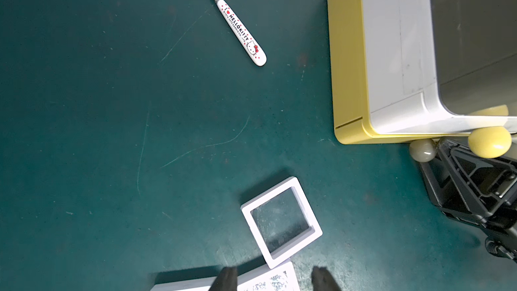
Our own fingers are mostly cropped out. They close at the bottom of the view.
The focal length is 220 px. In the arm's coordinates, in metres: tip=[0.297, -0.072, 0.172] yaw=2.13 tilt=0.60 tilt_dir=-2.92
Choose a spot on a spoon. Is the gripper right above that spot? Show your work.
Spoon: at (251, 46)
Where the gripper would land: (245, 221)
Offset right in the picture ~ 0.004 m
Offset up in the picture ~ 0.182 m
Picture right, in the arm's axes = (cos(yaw), sin(yaw)) = (cos(2.13), sin(2.13)) = (-0.531, 0.848)
Picture up, in the arm's axes = (-sin(yaw), cos(yaw)) = (-0.848, -0.531)
Move = offset right * picture right + offset up * picture up = 0.004 * (-0.531, 0.848) + 0.182 * (-0.848, -0.531) = (-0.156, -0.093) m
Target = tip + move = (0.297, -0.072) + (-0.156, -0.093) = (0.141, -0.165) m
Distance to move = sqrt((-0.156)**2 + (-0.093)**2) = 0.182 m
Lined up (within 0.02 m)? 0.182 >= 0.02, so no
